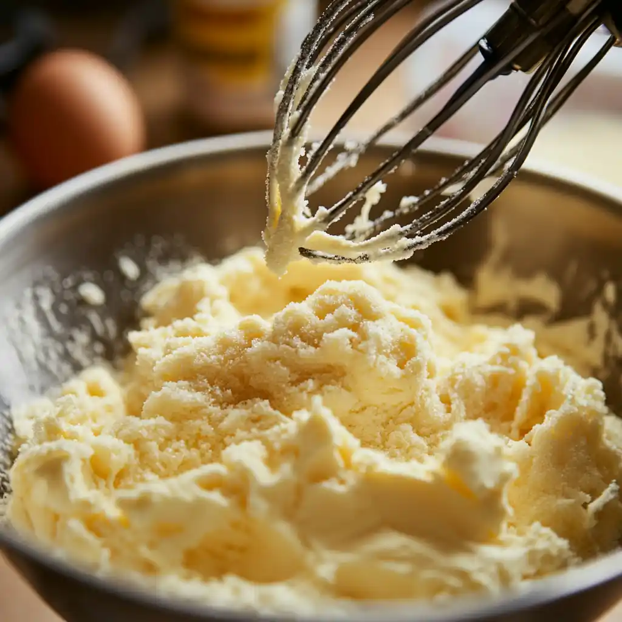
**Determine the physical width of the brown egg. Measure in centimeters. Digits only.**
4.4

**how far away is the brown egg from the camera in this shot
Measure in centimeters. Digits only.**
40.4

